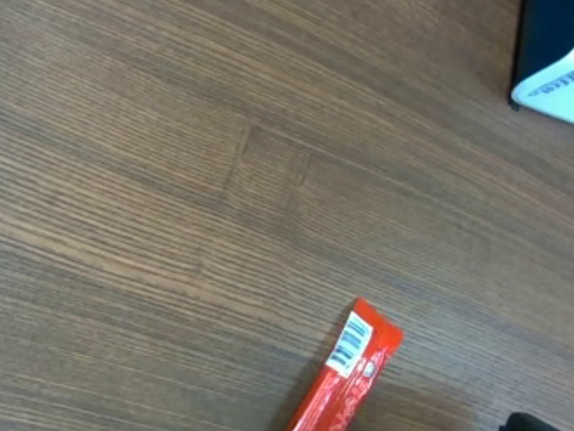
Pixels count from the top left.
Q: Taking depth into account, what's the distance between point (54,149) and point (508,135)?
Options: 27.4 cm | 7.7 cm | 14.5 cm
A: 27.4 cm
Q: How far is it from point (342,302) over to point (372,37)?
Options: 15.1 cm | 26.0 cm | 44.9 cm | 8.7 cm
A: 15.1 cm
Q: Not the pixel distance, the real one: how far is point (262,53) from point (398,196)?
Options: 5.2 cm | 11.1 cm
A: 11.1 cm
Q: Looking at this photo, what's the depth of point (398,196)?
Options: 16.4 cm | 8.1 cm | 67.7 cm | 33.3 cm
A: 33.3 cm
